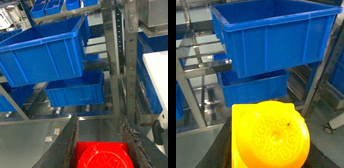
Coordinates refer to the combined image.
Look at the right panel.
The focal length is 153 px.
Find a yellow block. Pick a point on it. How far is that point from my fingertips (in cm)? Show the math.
Where the fingertips would meet: at (256, 123), depth: about 10.0 cm
Yellow block: at (270, 139), depth: about 6.0 cm
Forward = object depth - fingertip depth = 6.0 - 10.0 = -4.0 cm
Right of the fingertips: about 0.2 cm
Down from the fingertips: about -0.2 cm
Straight-line distance = sqrt(forward^2 + right^2 + down^2) = sqrt((-4.0)^2 + 0.2^2 + (-0.2)^2) = 4.0 cm
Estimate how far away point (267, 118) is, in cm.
6.3
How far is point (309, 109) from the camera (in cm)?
111.2
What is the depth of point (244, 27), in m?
0.405
